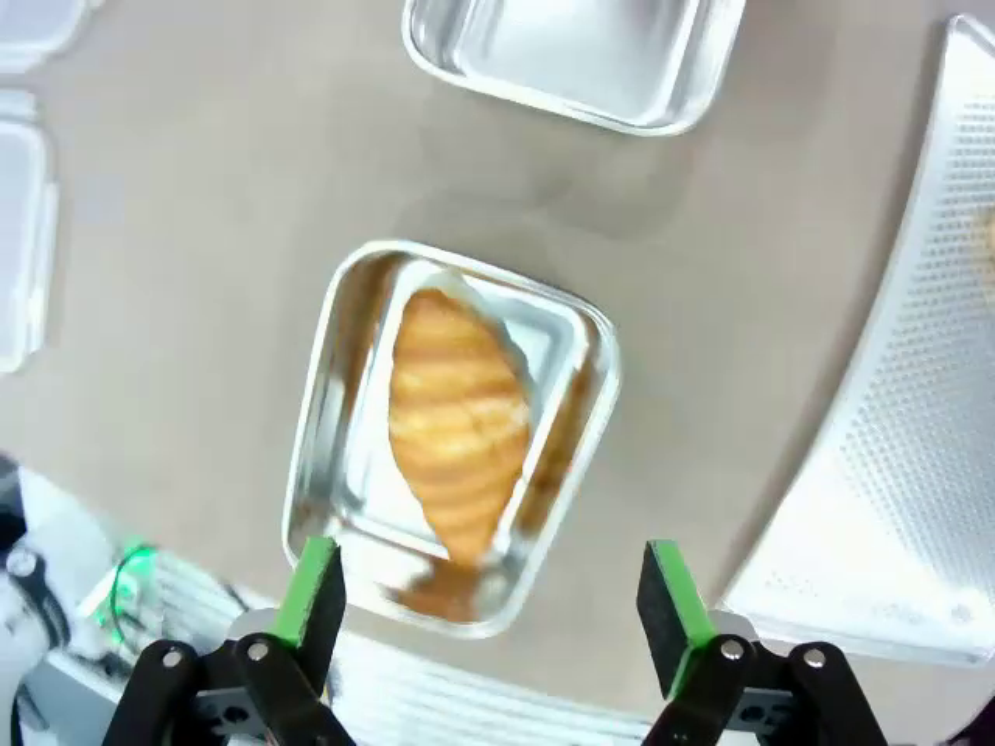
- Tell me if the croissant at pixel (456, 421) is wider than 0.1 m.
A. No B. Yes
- A
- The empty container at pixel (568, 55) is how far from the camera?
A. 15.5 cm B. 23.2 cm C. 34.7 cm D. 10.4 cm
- B
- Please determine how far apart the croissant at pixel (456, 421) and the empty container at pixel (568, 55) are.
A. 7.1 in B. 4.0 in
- A
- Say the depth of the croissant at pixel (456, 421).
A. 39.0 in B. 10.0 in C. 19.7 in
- B
